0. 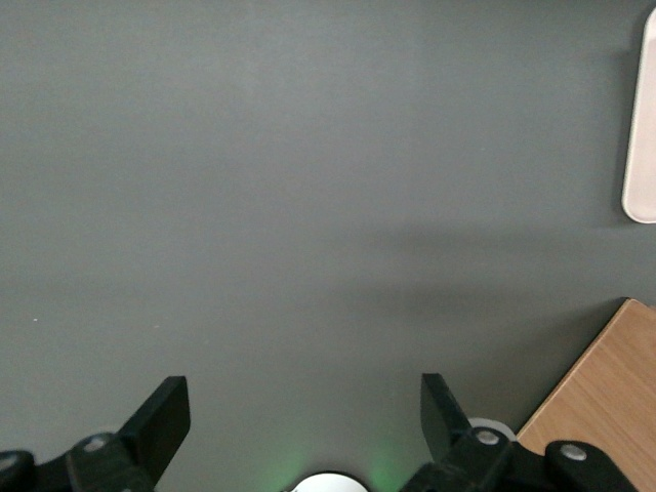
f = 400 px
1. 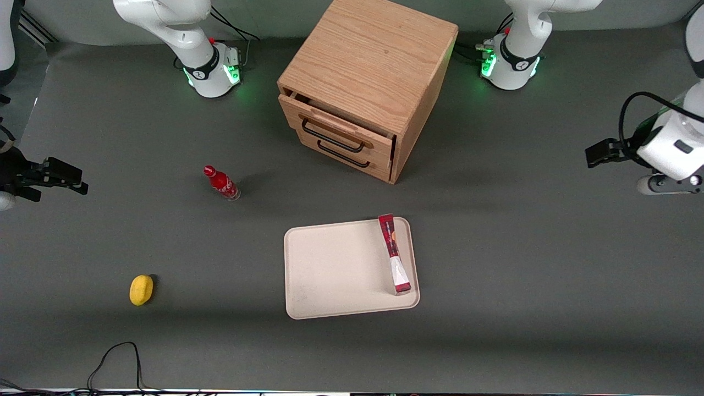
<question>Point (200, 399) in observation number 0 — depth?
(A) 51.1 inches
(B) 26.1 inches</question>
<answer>(B)</answer>
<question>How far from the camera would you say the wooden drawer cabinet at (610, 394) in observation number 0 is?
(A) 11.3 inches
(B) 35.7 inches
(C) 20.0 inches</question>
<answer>(C)</answer>
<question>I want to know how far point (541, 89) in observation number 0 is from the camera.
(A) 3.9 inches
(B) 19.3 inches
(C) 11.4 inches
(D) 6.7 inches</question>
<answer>(B)</answer>
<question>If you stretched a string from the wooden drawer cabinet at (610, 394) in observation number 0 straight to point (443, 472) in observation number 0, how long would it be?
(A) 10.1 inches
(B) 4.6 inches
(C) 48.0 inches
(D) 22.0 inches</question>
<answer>(D)</answer>
